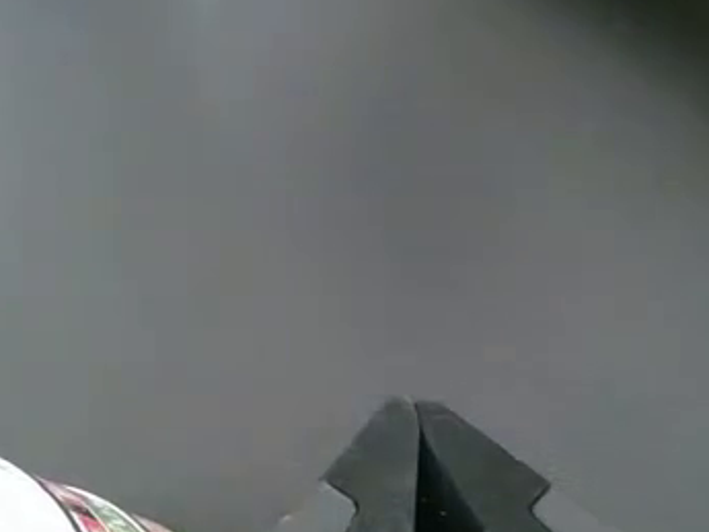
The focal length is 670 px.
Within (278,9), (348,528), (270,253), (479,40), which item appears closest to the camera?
(348,528)

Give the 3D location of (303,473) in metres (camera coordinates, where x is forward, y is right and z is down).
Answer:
(0.161, -0.013, 0.051)

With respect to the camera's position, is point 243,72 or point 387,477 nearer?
point 387,477

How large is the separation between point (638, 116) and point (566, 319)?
2.78 inches

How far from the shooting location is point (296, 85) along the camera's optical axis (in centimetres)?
23.2

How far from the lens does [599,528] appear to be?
6.3 cm

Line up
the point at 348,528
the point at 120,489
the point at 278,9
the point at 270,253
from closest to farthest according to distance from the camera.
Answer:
1. the point at 348,528
2. the point at 120,489
3. the point at 270,253
4. the point at 278,9

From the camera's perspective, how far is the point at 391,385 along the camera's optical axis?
6.67 inches

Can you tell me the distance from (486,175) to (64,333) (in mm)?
133

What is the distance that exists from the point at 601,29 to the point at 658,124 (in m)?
0.043

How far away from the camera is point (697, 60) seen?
20.5 cm

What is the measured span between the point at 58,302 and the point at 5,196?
54 millimetres

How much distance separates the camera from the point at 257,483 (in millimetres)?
162

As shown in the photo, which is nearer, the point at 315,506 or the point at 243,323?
the point at 315,506

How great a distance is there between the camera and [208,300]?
19.3 cm

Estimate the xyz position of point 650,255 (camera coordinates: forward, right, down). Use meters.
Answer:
(0.175, 0.077, -0.002)

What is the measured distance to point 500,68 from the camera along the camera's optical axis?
218 mm

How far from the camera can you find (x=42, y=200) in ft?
0.744

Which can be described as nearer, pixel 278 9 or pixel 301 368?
pixel 301 368

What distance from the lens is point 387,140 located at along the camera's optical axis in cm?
21.1

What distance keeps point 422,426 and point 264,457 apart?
0.086 meters

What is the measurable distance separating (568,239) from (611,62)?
67 mm

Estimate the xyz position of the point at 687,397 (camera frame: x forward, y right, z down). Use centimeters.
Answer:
(15.4, 7.8, 3.1)
